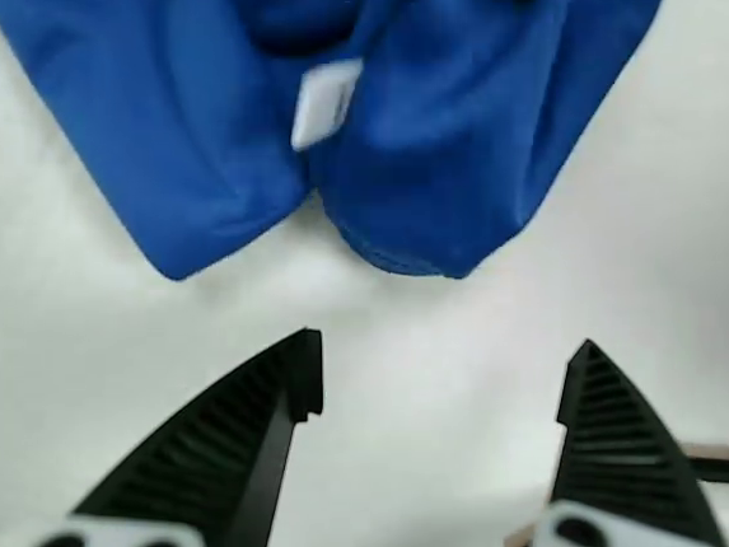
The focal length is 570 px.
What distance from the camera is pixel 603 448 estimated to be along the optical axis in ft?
0.302

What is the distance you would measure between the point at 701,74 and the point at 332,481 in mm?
169

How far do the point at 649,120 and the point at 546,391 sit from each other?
3.50 inches

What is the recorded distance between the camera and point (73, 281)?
16.9 cm

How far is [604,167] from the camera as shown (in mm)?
160

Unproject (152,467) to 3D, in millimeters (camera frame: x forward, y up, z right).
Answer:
(87, -30, -32)

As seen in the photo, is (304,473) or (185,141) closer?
(185,141)

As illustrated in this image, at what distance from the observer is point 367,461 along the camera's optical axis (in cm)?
20.2

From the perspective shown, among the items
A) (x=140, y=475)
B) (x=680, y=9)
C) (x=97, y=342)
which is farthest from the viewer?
(x=97, y=342)

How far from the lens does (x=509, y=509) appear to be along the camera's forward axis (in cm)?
21.5

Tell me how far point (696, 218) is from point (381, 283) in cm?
9.2

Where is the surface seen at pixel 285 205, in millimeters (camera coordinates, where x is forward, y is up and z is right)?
(132, 16, -18)

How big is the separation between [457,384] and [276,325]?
0.062 m

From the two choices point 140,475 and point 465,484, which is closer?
point 140,475

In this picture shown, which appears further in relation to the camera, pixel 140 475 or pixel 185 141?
pixel 185 141

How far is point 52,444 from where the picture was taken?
19.4 cm

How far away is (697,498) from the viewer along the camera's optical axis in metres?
0.081

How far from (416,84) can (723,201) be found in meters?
0.109

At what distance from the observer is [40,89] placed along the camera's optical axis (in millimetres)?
129

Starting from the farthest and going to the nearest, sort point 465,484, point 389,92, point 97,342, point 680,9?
point 465,484 > point 97,342 > point 680,9 > point 389,92

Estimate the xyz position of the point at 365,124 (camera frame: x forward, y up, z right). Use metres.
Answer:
(0.111, 0.029, 0.000)

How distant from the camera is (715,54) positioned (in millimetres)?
149
